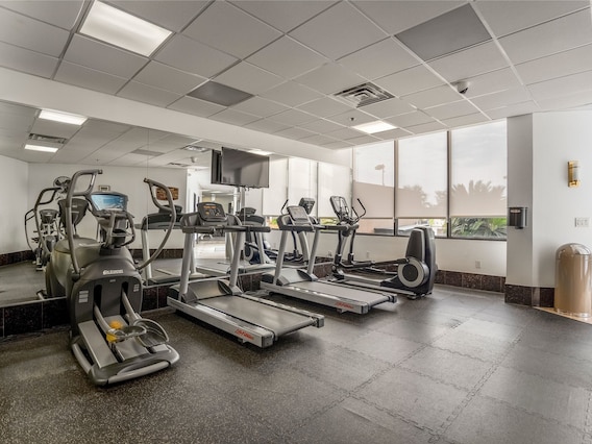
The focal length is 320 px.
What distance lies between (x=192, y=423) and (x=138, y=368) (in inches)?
33.1

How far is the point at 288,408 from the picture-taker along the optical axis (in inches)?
87.5

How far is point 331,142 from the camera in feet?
23.9

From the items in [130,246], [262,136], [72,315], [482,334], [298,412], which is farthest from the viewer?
[262,136]

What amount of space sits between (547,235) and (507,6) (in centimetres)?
371

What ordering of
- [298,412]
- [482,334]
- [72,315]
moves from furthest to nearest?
[482,334], [72,315], [298,412]

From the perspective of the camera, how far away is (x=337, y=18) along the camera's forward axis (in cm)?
286

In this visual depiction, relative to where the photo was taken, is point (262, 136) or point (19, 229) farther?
point (262, 136)

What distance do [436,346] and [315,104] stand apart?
3.73 m

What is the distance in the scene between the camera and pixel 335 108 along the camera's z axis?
5165 mm

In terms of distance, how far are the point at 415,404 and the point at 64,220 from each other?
388 cm

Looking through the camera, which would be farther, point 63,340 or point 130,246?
point 130,246

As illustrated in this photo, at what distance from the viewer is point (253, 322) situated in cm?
348

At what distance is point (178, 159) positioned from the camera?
530cm

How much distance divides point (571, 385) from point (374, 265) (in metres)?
3.92

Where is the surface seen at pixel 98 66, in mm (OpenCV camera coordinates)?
(-2245, -1779, 3778)

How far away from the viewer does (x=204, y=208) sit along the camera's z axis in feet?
13.6

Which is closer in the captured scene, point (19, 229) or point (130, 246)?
point (19, 229)

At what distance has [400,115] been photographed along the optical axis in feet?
17.6

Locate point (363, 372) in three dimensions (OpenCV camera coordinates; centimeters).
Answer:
(58, 129, 274)

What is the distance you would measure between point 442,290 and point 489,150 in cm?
276

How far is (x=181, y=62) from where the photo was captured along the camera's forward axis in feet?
12.1

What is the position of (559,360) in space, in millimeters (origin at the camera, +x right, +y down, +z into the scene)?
(2502, 1310, 2962)
